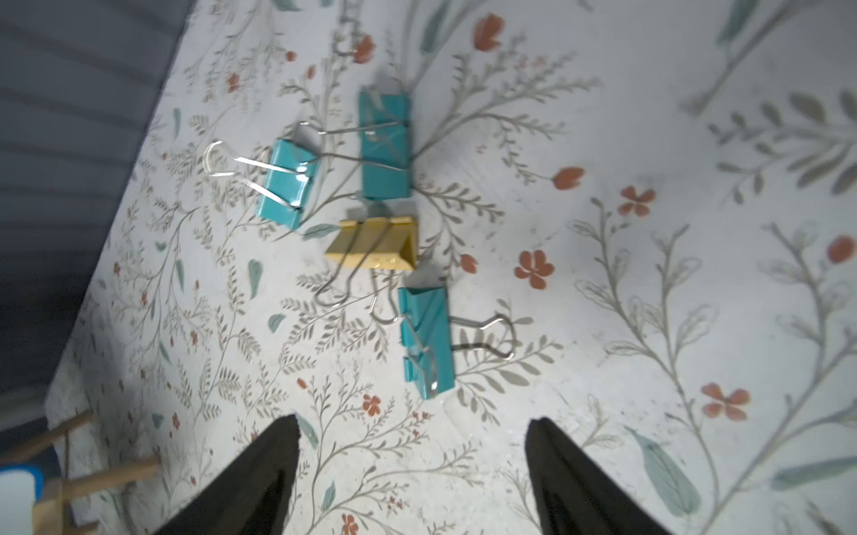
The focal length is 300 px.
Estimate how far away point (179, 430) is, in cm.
32.4
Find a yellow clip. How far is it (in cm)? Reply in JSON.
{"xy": [376, 249], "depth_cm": 15.8}
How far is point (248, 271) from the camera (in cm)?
24.3
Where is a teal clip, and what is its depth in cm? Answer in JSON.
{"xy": [423, 340], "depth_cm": 15.2}
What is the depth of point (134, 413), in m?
0.379
